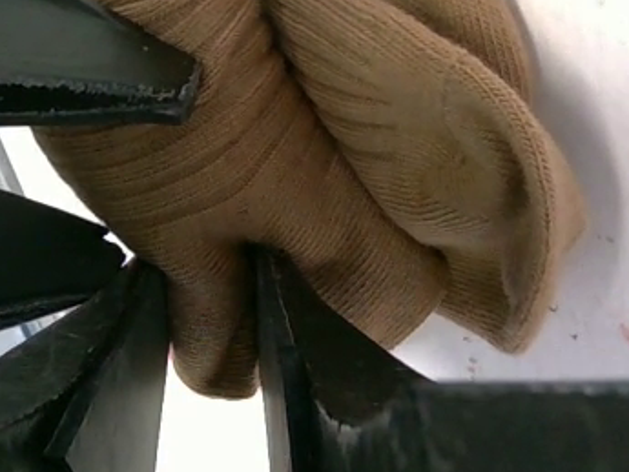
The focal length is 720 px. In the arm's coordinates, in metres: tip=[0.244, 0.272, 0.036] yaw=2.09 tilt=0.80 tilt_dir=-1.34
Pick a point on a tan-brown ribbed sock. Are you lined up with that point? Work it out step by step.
Tan-brown ribbed sock: pixel (361, 137)
Where the gripper would land if it went straight down: (304, 192)
Offset right in the picture ≈ 0.021 m
Offset up in the picture ≈ 0.032 m
Picture right, in the arm's axes = (cos(yaw), sin(yaw)) = (cos(2.09), sin(2.09)) = (-0.496, 0.868)
Picture up, in the arm's axes = (-sin(yaw), cos(yaw)) = (-0.868, -0.496)
Move = offset right × picture right + offset up × picture up = 0.021 × (-0.496, 0.868) + 0.032 × (-0.868, -0.496) = (-0.038, 0.002) m
Target = tip + move = (0.244, 0.272) + (-0.038, 0.002) = (0.206, 0.274) m
Distance to move = √((-0.038)² + 0.002²) = 0.038 m
Lined up (within 0.02 m)? 0.038 ≥ 0.02, so no
